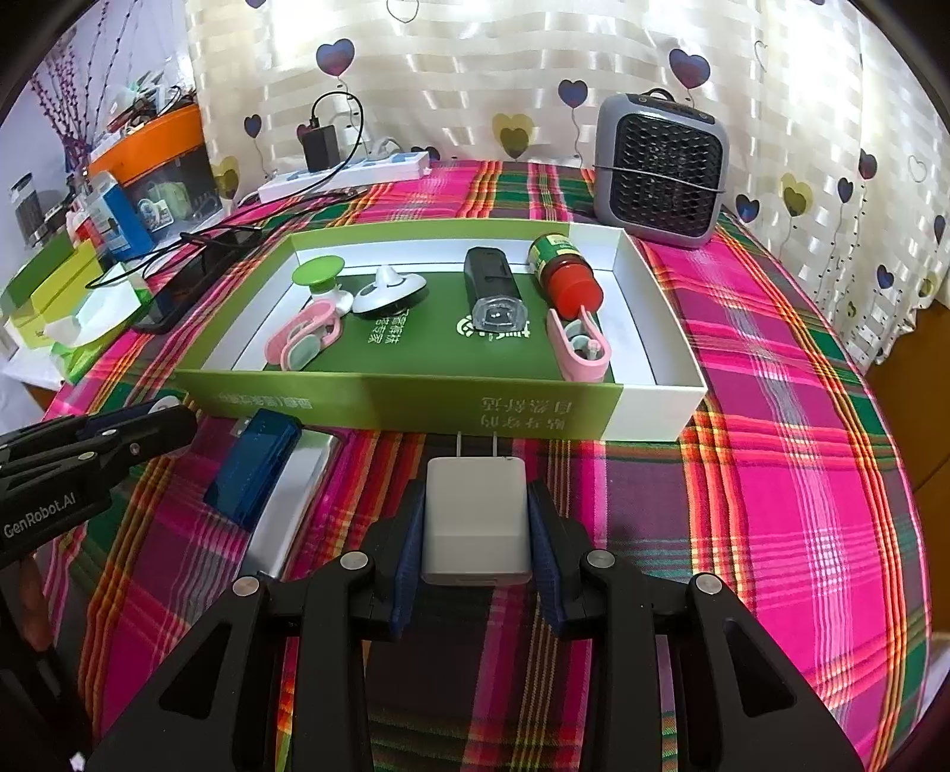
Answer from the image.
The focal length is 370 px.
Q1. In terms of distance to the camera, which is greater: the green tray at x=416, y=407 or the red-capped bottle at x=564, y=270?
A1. the red-capped bottle

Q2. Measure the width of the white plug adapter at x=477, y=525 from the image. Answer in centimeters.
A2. 3.1 cm

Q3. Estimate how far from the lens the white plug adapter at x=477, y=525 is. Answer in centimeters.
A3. 10.3 cm

